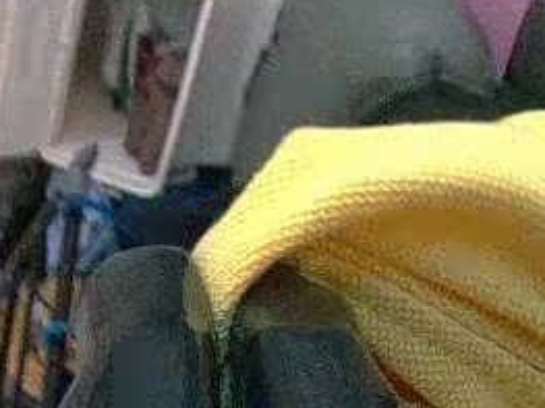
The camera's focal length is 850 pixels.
Question: the spot at pixel [318, 386] or the spot at pixel [359, 305] nearer to camera
A: the spot at pixel [359, 305]
B: the spot at pixel [318, 386]
Answer: B

Question: the spot at pixel [380, 34] or the spot at pixel [403, 382] nearer to camera
A: the spot at pixel [403, 382]
B: the spot at pixel [380, 34]
Answer: A

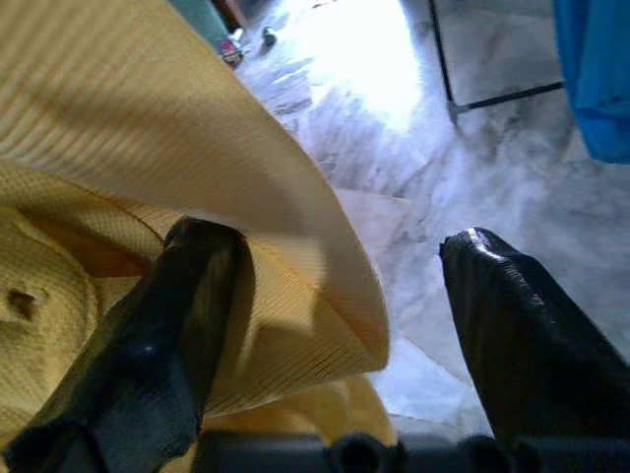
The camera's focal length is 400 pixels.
Question: the spot at pixel [578, 157] or the yellow fabric located at [148, 148] nearer to camera
A: the yellow fabric located at [148, 148]
B: the spot at pixel [578, 157]
Answer: A

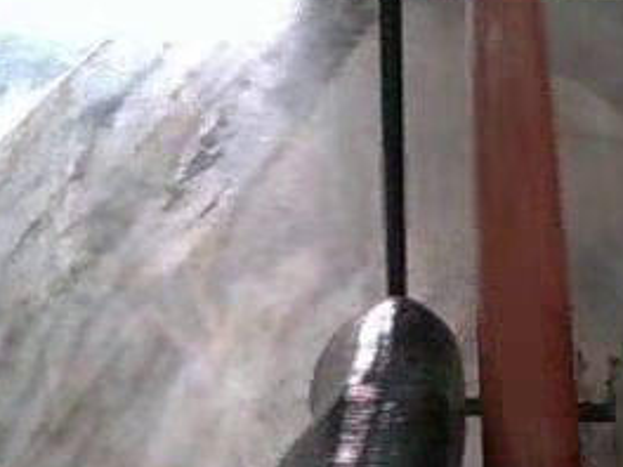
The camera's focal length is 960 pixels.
Question: the spot at pixel [253, 36] or the spot at pixel [402, 439] nearer to camera
A: the spot at pixel [402, 439]
B: the spot at pixel [253, 36]
Answer: A

